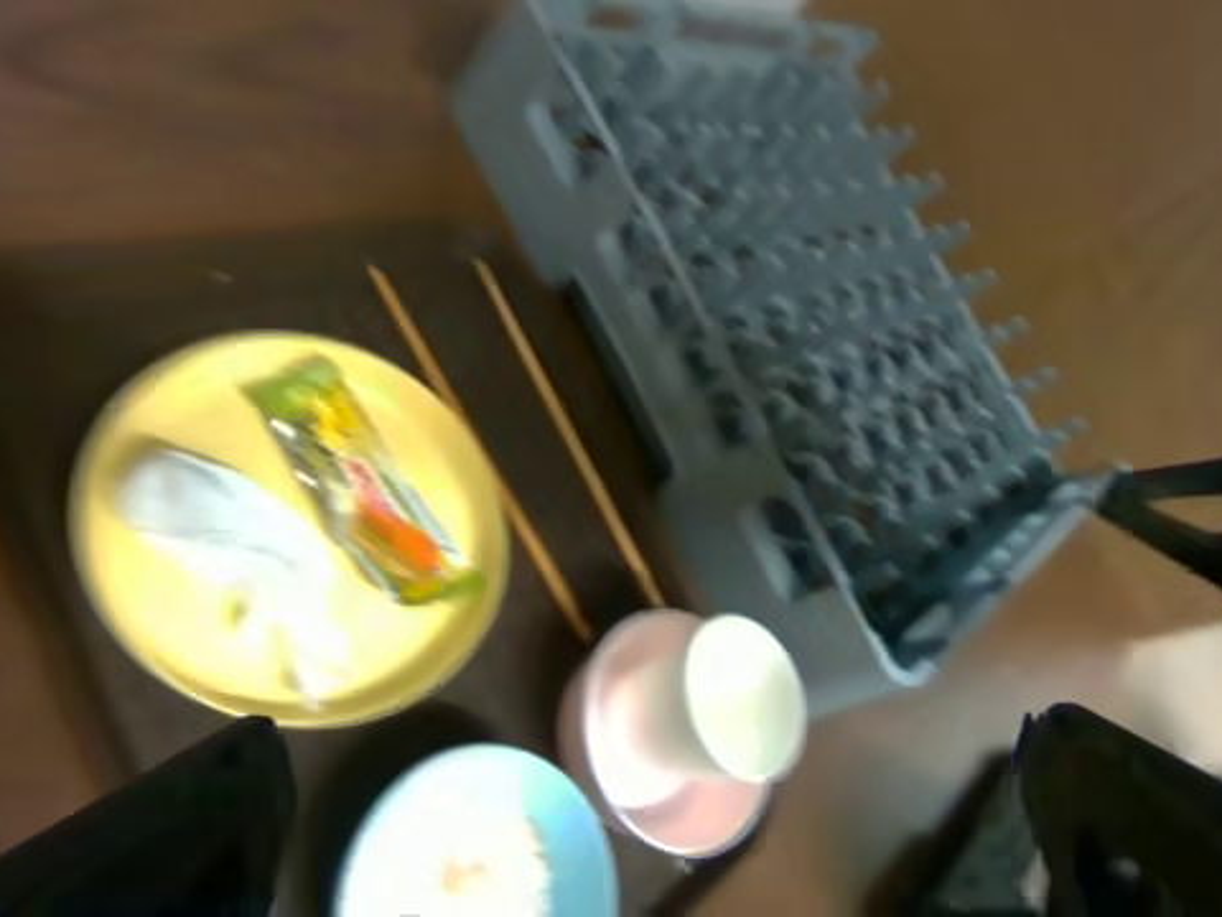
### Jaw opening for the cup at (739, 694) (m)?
To grasp the cup at (739, 694), the gripper must open about 0.100 m.

